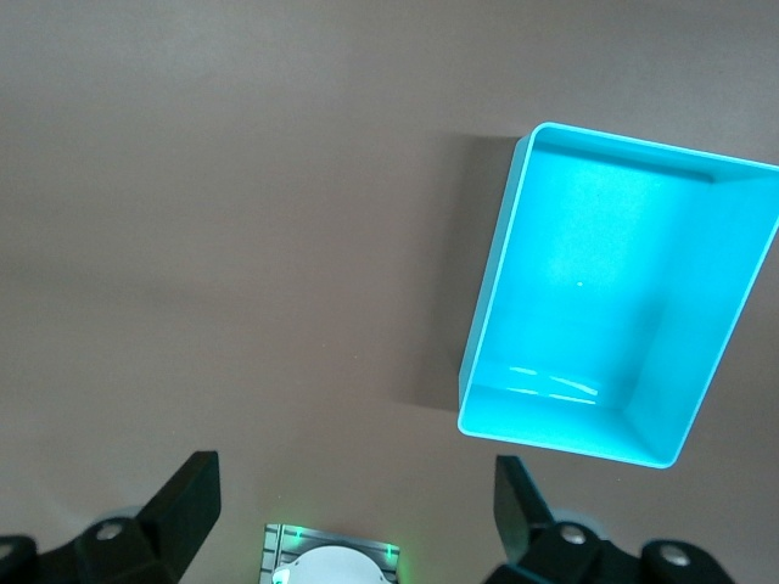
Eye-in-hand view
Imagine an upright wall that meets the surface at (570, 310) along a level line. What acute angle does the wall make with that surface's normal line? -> 0°
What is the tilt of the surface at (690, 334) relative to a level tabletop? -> 89°
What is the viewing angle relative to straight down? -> 17°
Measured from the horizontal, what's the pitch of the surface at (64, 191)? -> 0°
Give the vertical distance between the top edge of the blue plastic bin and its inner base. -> 10 cm
